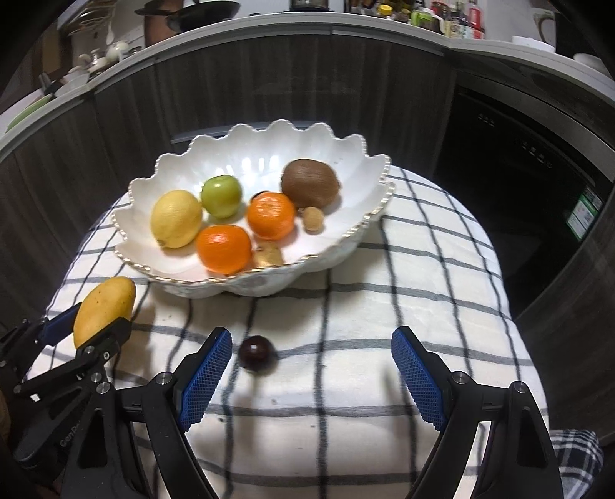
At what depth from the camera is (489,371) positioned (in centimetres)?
14.2

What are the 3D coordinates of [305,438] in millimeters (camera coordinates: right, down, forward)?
(-4, 111, 123)

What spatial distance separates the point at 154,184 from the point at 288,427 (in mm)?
294

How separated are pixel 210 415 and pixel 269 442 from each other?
0.04 meters

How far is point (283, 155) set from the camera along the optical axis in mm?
311

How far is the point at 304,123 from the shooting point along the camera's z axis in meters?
0.68

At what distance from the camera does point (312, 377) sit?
0.15m

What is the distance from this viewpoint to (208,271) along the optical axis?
20.0 cm

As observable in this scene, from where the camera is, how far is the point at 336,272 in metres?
0.21

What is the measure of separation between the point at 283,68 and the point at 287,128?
1.530 feet

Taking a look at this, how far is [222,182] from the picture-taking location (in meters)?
0.23

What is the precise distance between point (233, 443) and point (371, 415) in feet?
0.31

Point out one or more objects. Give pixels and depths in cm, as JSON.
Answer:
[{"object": "checked cloth", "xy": [384, 307], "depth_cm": 18.8}, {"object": "dark plum", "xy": [256, 353], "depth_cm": 14.4}]

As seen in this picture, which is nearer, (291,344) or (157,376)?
(157,376)

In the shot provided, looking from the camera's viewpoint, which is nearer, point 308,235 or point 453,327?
point 453,327

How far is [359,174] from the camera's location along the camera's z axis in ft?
0.81

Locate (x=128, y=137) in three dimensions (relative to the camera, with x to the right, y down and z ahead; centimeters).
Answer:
(-74.7, -52.4, 64.8)

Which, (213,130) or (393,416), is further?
(213,130)
